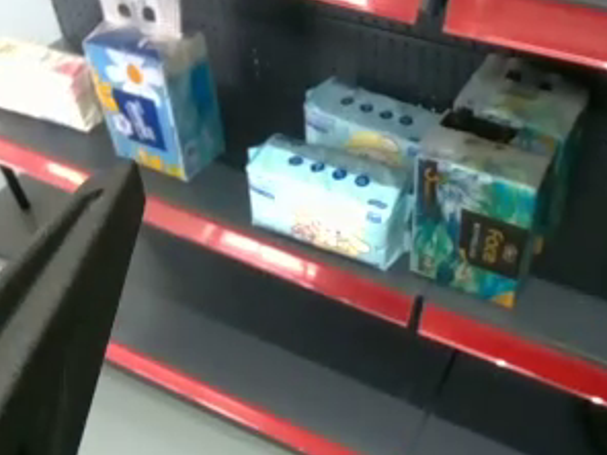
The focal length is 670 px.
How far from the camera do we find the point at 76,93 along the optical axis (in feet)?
3.784

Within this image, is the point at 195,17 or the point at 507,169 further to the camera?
the point at 195,17

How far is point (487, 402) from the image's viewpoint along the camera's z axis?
1.156 metres

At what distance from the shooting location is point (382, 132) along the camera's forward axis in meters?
0.881

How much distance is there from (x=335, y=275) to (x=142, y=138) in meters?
0.386

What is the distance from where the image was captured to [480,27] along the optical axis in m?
0.521

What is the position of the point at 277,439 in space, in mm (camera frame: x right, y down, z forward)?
(-47, 390, 1243)

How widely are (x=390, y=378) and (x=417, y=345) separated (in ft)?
0.269

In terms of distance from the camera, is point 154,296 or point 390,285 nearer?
point 390,285

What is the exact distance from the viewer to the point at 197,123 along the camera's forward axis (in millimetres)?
1020

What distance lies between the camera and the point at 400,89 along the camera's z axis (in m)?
0.967

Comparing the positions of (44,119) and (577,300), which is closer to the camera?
(577,300)

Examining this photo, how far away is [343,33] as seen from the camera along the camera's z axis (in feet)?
3.169

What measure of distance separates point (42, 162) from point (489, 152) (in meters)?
0.783

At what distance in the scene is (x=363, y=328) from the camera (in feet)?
4.264

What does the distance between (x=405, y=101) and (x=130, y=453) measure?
34.28 inches

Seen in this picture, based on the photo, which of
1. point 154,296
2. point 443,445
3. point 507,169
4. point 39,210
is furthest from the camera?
point 39,210

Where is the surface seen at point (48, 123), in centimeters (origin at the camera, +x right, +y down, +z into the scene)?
(-45.1, -18.3, 122.3)

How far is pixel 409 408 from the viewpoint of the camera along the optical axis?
117.7 cm

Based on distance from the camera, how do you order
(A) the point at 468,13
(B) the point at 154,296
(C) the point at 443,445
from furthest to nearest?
(B) the point at 154,296 → (C) the point at 443,445 → (A) the point at 468,13

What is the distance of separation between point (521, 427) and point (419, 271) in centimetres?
45.3

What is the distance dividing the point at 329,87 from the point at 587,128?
365 millimetres

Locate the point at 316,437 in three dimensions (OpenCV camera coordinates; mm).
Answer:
(23, 367, 1177)
